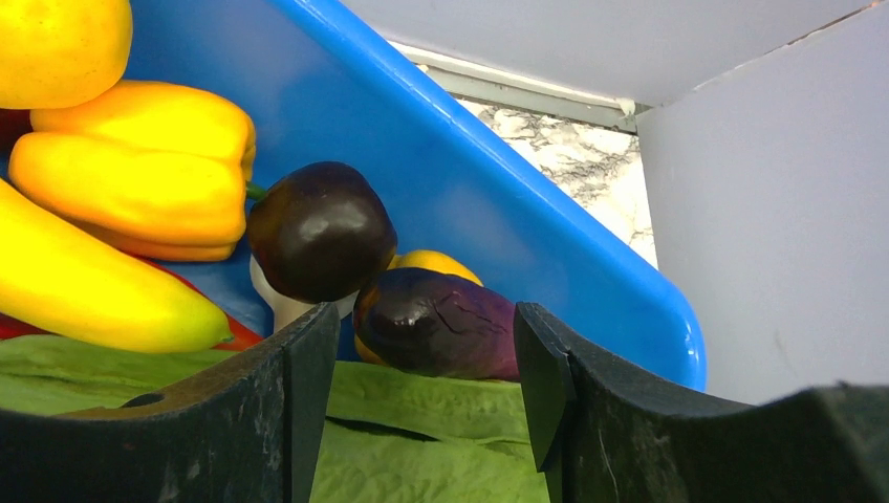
Query: What is the projected distance from the fingertips to the blue bin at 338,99 along the approach direction? Tell me briefly.
Result: The blue bin: 8.2 centimetres.
Query: how far left or right do the fingers have to go to be in line with the yellow pear at 66,37
Tell me briefly.
Result: For the yellow pear at 66,37: 10.4 centimetres to the left.
Query: Is the glossy dark purple fruit at 322,238 on the left or right of the gripper as seen in the photo? Answer in a sentence.
Result: I'd say left.
Query: lateral delta fingertips to the blue bin
Tell me briefly.
Result: Probably 3.6 centimetres to the left.
Query: how much further forward from fingertips to the glossy dark purple fruit at 322,238
Answer in a sentence.
Result: It's 4.4 centimetres.
Query: Along the direction of approach, how far does the yellow pear at 66,37 lie ahead of the tips? Tell me briefly.
Result: Approximately 5.3 centimetres.
